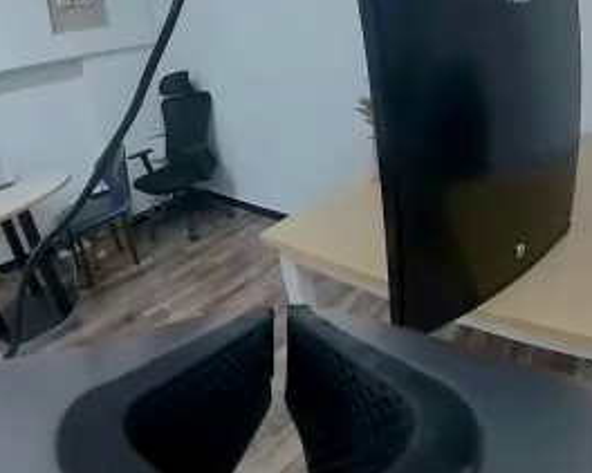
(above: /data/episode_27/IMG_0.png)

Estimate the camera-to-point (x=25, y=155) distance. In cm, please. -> 197
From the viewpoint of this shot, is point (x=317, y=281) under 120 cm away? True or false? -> False.
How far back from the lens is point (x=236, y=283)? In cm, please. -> 188
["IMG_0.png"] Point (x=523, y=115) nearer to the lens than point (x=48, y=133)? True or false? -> True.
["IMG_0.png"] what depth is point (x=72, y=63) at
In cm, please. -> 195
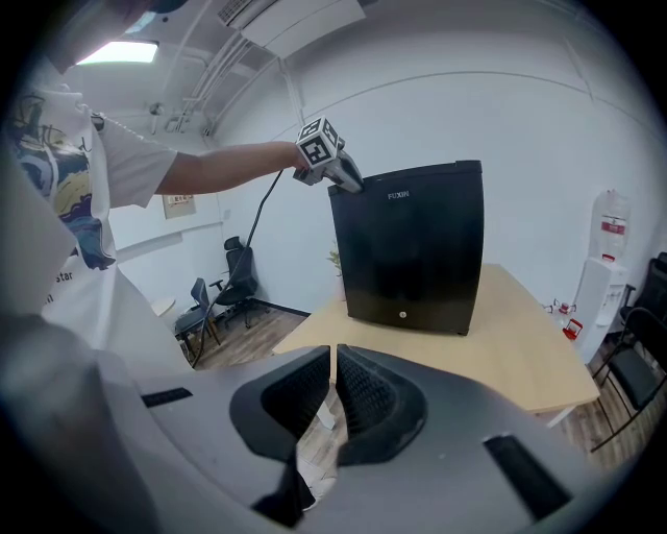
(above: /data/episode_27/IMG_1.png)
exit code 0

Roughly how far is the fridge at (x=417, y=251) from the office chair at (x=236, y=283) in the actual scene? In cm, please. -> 224
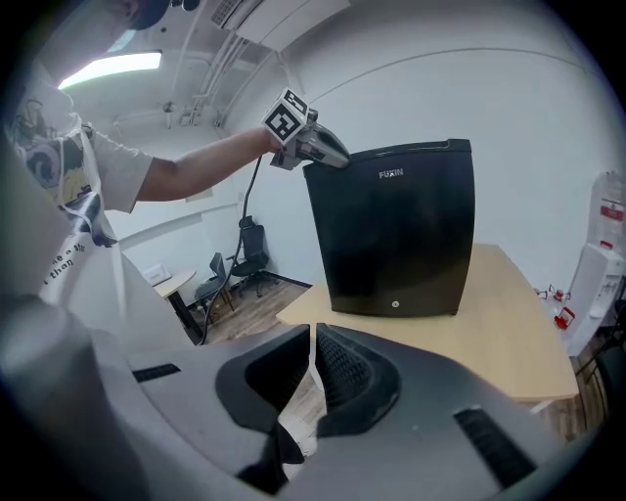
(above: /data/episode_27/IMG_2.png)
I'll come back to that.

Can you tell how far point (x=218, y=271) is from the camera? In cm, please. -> 159
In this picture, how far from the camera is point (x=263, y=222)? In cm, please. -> 212
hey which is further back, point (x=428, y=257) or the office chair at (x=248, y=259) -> office chair at (x=248, y=259)
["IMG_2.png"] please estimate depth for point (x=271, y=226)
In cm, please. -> 204
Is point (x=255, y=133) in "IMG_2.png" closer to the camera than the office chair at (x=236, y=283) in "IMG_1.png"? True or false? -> True.
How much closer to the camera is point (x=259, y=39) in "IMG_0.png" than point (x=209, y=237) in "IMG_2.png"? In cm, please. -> 36
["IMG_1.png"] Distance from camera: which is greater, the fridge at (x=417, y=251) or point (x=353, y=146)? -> point (x=353, y=146)
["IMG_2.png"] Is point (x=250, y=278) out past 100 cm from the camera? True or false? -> True.
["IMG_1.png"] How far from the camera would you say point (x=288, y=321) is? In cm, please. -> 188
